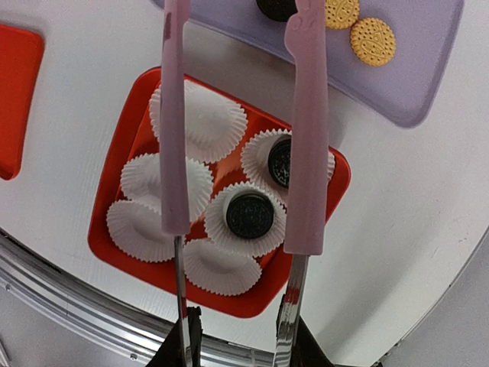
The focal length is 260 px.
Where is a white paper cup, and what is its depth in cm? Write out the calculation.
Position in the image: (257, 248)
Edge pixels: (238, 254), (253, 185)
Size in pixels = sqrt((253 - 238)**2 + (254 - 185)**2) = 71 px
Real size ~ 6.8 cm
Depth = focal length * real size / size in pixels = 260 * 6.8 / 71 = 24.9 cm
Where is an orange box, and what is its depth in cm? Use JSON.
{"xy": [133, 141], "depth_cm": 23.6}
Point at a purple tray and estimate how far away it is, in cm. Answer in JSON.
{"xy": [399, 89], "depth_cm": 22.1}
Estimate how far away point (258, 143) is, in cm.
21.9
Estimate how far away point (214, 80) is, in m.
0.224
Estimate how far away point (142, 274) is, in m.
0.233
